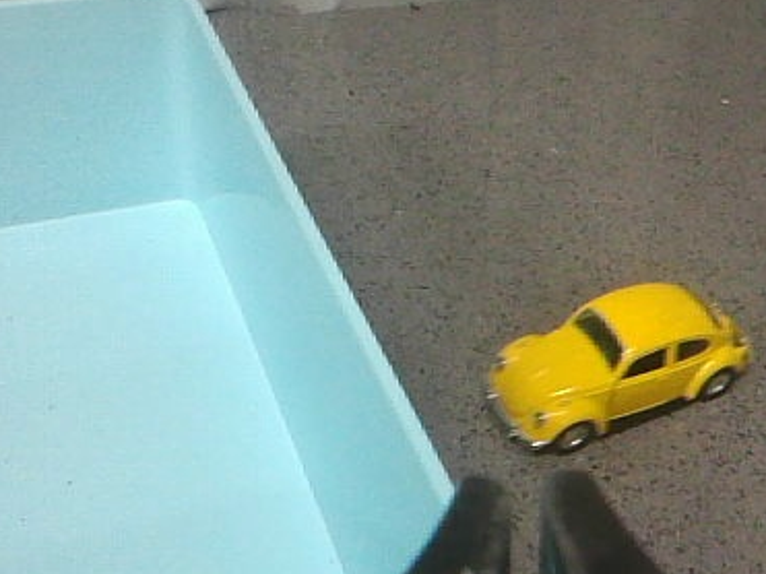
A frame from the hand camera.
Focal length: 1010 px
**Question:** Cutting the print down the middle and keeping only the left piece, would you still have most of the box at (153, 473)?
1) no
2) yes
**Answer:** 2)

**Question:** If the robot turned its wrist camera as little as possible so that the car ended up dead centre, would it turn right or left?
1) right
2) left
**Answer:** 1)

